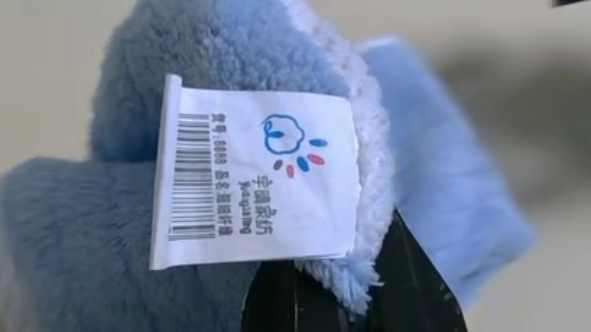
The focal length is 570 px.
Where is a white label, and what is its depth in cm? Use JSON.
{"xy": [255, 175], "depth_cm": 10.4}
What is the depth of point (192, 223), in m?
0.097
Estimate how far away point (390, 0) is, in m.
0.315
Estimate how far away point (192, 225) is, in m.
0.097
